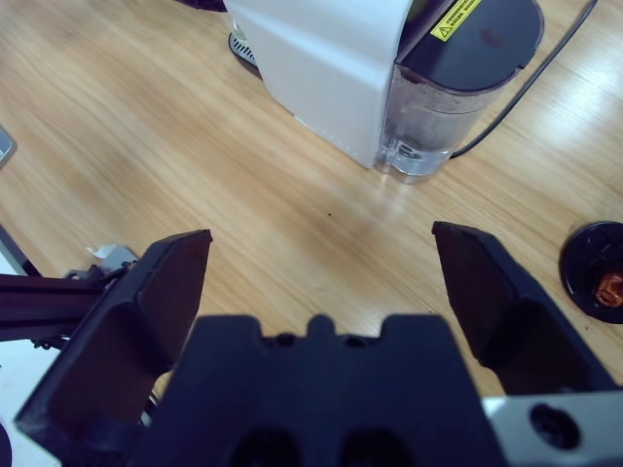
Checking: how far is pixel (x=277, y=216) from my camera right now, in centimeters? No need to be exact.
I'd estimate 36 cm.
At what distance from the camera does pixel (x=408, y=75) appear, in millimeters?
It's roughly 195 mm from the lens.
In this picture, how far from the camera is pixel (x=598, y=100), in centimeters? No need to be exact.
Roughly 34 cm.
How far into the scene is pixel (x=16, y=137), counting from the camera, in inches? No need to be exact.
17 in or so.
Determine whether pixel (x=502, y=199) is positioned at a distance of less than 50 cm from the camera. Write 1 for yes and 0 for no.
1
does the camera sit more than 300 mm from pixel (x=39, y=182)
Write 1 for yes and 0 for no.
1
